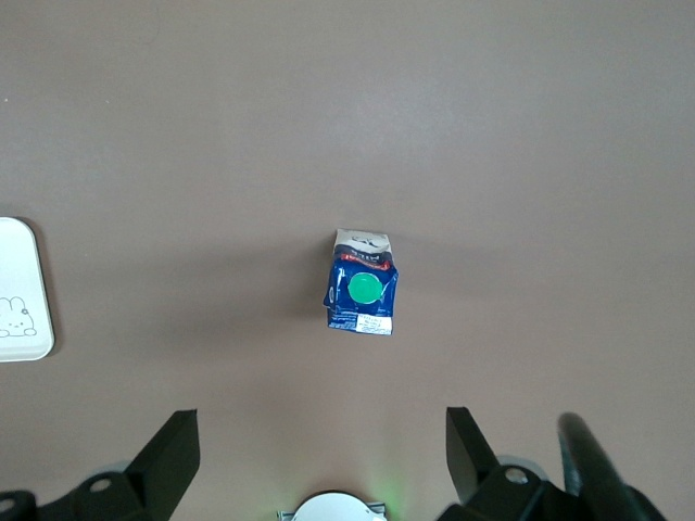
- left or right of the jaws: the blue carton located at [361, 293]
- right
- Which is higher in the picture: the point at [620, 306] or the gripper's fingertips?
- the point at [620, 306]
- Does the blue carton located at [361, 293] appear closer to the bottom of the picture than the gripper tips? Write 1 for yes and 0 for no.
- 0
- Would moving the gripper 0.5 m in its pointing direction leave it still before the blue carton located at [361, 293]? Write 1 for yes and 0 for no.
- 0
